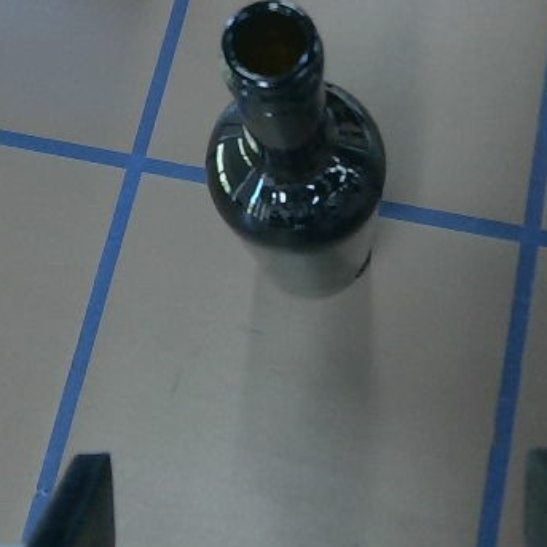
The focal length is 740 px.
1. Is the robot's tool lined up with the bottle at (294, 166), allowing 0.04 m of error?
no
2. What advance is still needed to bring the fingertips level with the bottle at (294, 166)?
9.2 cm
